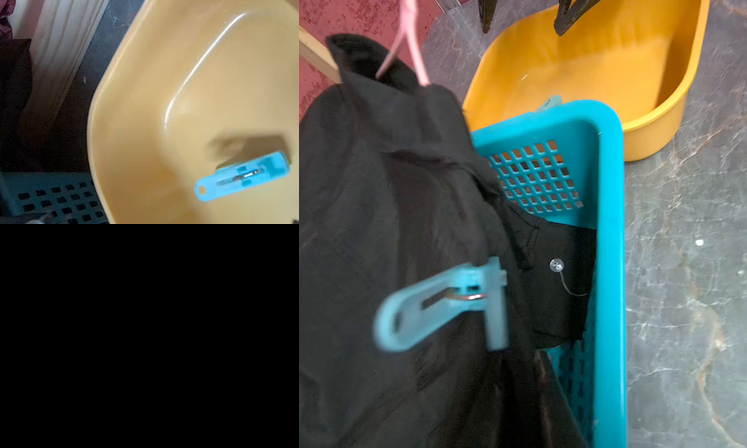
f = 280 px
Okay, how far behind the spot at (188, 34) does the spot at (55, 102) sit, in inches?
7.3
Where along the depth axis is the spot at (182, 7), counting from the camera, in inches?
5.9
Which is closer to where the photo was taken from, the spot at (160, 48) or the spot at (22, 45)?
spot at (160, 48)
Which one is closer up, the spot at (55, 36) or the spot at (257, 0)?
spot at (257, 0)
